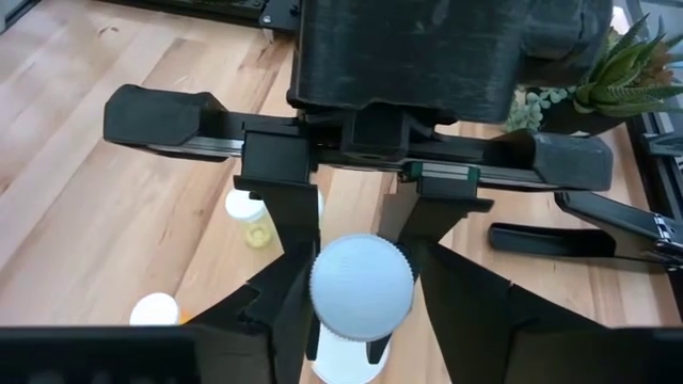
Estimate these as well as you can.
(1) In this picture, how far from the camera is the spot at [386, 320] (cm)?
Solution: 8.2 cm
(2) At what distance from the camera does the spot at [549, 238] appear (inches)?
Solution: 11.2 in
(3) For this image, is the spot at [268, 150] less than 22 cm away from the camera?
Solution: Yes
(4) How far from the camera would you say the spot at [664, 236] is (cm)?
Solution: 23.8 cm
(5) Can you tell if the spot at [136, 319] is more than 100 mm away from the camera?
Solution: Yes
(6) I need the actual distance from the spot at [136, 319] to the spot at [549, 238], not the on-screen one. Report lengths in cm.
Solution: 30.5 cm
